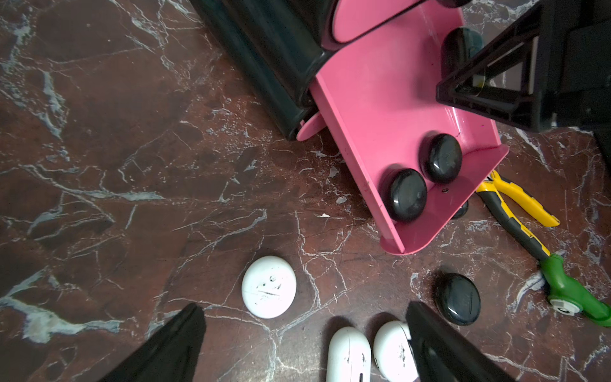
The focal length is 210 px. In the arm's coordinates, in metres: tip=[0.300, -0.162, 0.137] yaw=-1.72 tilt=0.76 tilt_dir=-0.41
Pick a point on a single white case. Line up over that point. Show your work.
Single white case: at (268, 287)
Where the gripper would land: (277, 280)
Error right in the picture ≈ -0.007 m
Error up in the picture ≈ -0.004 m
Picture right, in the arm's axes = (cos(yaw), sin(yaw)) = (cos(-1.72), sin(-1.72)) = (-0.149, -0.989)
Picture up, in the arm's axes = (-sin(yaw), cos(yaw)) = (0.989, -0.149)
Move = error right × picture right + error up × picture up = -0.007 × (-0.149, -0.989) + (-0.004) × (0.989, -0.149) = (-0.003, 0.008) m
New position = tip + move = (0.300, -0.162) + (-0.003, 0.008) = (0.297, -0.154) m
Distance to move = √((-0.003)² + 0.008²) = 0.009 m
Lined up to begin with (within 0.02 m)? 0.009 < 0.02, so yes
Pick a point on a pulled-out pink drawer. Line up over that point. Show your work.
Pulled-out pink drawer: at (381, 99)
Where the gripper would land: (277, 280)
Error right in the picture ≈ 0.090 m
Error up in the picture ≈ 0.157 m
Picture right, in the arm's axes = (cos(yaw), sin(yaw)) = (cos(-1.72), sin(-1.72)) = (-0.149, -0.989)
Picture up, in the arm's axes = (-sin(yaw), cos(yaw)) = (0.989, -0.149)
Move = error right × picture right + error up × picture up = 0.090 × (-0.149, -0.989) + 0.157 × (0.989, -0.149) = (0.142, -0.112) m
New position = tip + move = (0.300, -0.162) + (0.142, -0.112) = (0.442, -0.274) m
Distance to move = √(0.142² + (-0.112)²) = 0.181 m
Lined up to begin with (within 0.02 m)? 0.181 ≥ 0.02, so no
